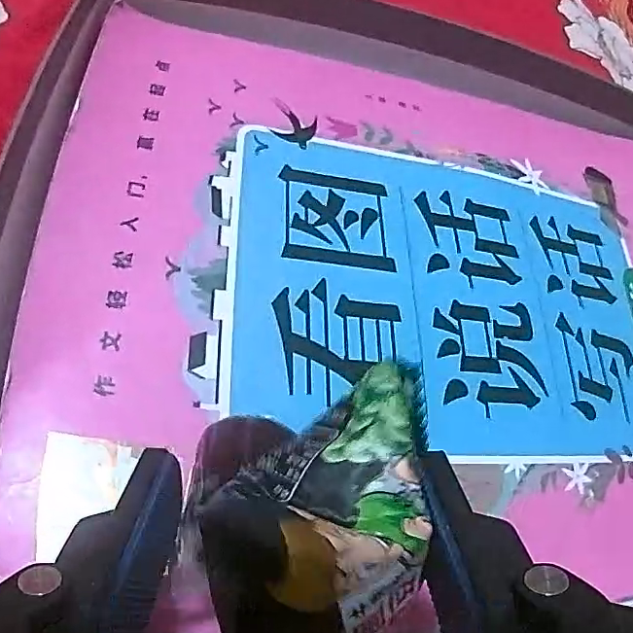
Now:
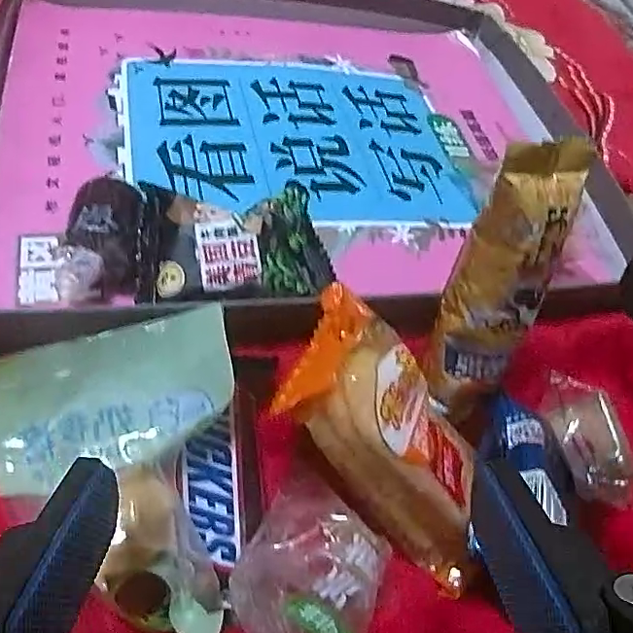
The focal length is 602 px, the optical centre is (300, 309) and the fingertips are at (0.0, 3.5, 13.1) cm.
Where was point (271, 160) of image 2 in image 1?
[433, 342]
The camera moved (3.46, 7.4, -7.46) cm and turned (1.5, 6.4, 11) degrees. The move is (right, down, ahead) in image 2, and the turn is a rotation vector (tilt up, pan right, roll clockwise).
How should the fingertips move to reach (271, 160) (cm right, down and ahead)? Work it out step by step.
Same point in image 1: (433, 342)
Lens distortion: small
Without the rotation = (433, 342) rotated by (-1.5, -6.4, -11) degrees = (370, 338)
Parallax in y = 338 − 160 = 178 px
Pixels from centre = 338 − 309 = 29 px
Depth = (focal length × move down − pixels from centre × move ahead) ÷ parallax = (602 × 7.4 − 29 × (-7.46)) ÷ 178 = (4454.8 − (-216.34)) ÷ 178 = 4671.14 ÷ 178 = 26.2 cm
Right of the camera = (x − centre x) × depth ÷ focal length = (271 − 300) × 26.2 ÷ 602 = -1.3 cm
Down from the camera = (y − centre y) × depth ÷ focal length = (160 − 309) × 26.2 ÷ 602 = -6.5 cm
From the fingertips = (right, down, depth) − fingertips = (-1.3, -6.5, 26.2) − (0.0, 3.5, 13.1) = (-1.3, -10.0, 13.1) cm
Between the fingers? no
